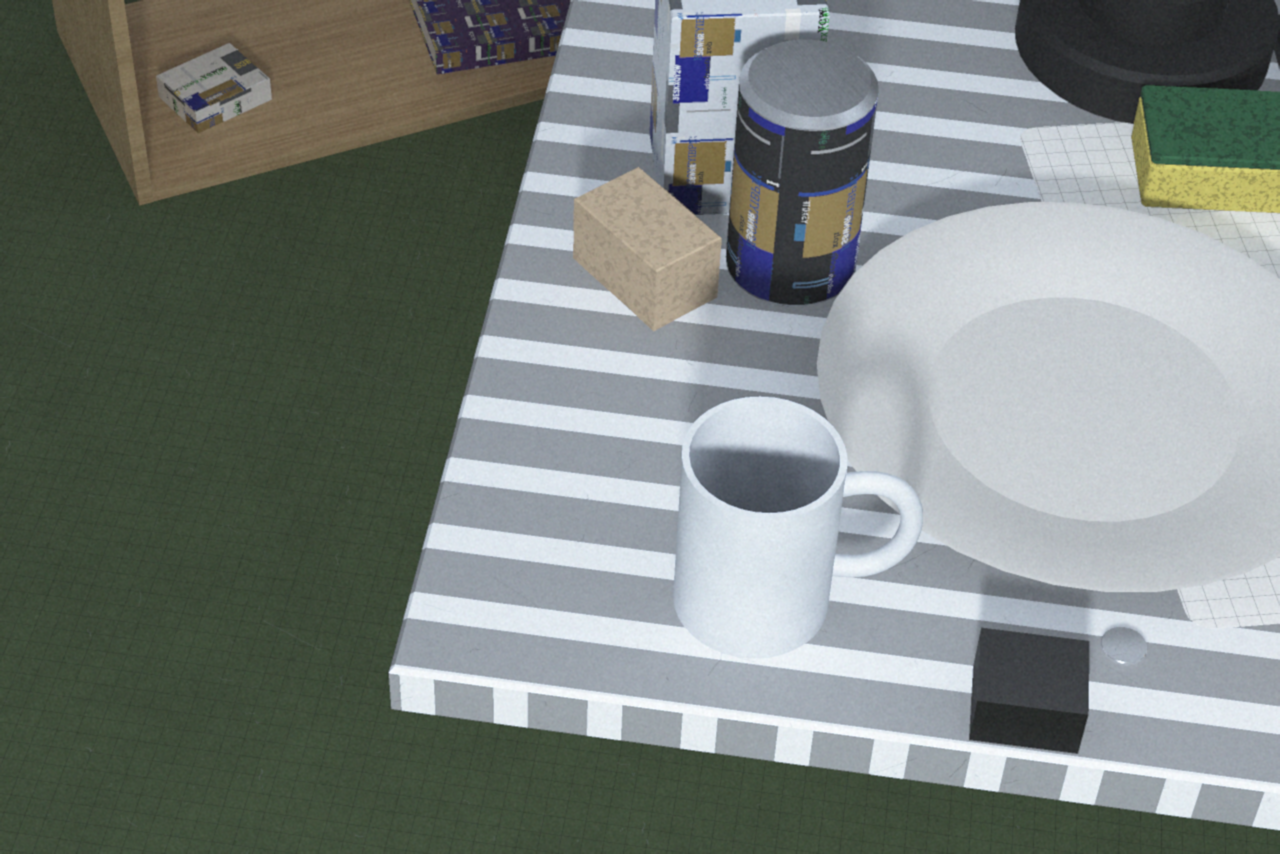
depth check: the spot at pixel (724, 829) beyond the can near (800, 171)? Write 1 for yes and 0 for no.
1
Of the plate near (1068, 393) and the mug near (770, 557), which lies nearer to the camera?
mug
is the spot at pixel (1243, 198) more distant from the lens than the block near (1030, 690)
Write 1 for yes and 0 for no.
1
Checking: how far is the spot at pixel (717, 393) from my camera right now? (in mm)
1197
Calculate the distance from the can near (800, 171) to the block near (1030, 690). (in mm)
278
